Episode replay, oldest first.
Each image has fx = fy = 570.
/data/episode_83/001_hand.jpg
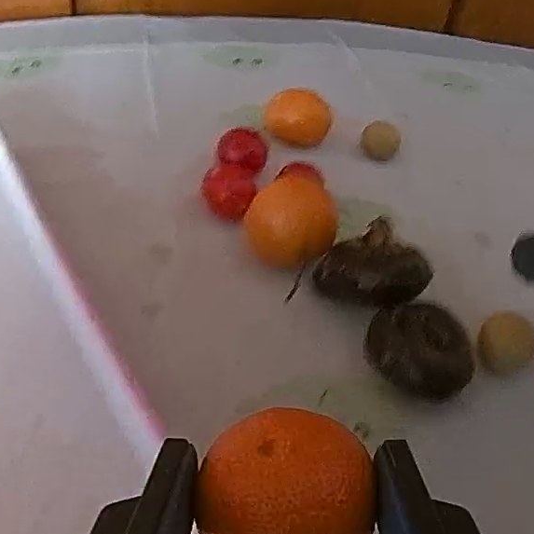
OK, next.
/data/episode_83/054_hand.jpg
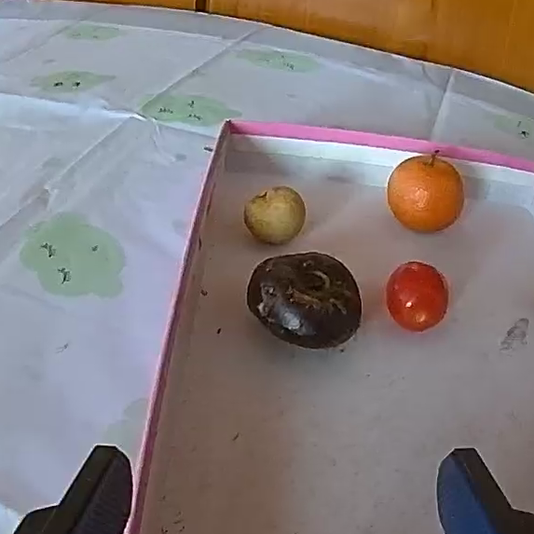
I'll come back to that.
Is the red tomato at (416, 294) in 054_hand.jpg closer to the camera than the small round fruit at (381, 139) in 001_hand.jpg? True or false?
True.
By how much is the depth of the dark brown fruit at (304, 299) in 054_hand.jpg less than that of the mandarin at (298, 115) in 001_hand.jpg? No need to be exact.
0.11 meters.
